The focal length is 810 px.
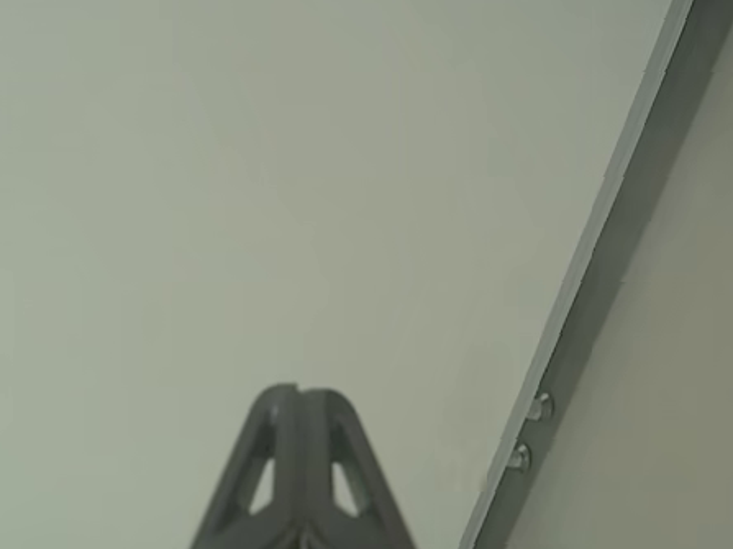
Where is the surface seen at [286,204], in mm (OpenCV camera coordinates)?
(-80, -69, 799)

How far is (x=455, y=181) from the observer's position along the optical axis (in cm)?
82.2

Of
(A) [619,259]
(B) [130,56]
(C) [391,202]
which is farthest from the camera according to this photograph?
(A) [619,259]

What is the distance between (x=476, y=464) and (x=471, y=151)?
16.30 inches

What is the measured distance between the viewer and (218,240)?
2.641 ft

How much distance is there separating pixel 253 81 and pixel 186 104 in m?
0.06

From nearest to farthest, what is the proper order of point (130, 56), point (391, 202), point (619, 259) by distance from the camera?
point (130, 56) < point (391, 202) < point (619, 259)

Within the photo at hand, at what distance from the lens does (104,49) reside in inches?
27.50

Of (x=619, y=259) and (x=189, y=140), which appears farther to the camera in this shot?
(x=619, y=259)

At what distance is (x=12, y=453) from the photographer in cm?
88.4

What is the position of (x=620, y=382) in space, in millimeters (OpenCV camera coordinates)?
(276, 120, 912)

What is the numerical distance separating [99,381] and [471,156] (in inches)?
18.08

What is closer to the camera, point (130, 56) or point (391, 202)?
point (130, 56)

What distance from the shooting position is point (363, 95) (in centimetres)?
76.3

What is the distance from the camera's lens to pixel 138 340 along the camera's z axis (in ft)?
2.77

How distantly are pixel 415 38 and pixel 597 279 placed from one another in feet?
1.28

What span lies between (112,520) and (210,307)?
1.104ft

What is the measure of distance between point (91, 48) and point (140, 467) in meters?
0.49

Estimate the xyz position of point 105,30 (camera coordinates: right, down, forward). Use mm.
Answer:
(-225, -210, 691)

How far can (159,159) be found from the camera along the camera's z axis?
75.4cm

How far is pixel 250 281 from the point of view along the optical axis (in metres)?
0.83

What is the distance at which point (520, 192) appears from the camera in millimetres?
840
